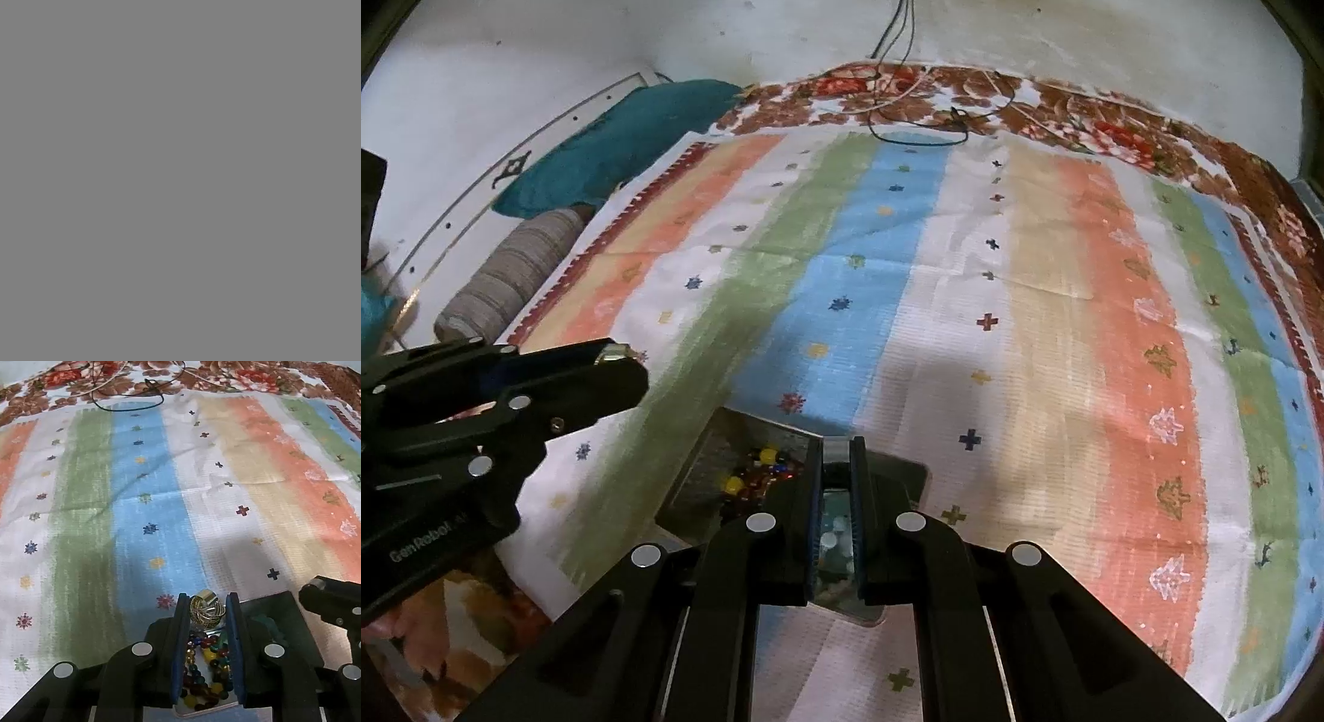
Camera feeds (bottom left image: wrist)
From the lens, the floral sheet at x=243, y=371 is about 74.9 centimetres away.
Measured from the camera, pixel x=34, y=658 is 24.3 centimetres away.
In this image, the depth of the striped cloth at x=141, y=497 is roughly 40.7 centimetres.
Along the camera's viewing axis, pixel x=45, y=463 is 46.6 centimetres out.
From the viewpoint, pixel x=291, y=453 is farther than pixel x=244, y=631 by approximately 41.5 centimetres.
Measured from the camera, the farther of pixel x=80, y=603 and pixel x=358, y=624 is pixel x=80, y=603.
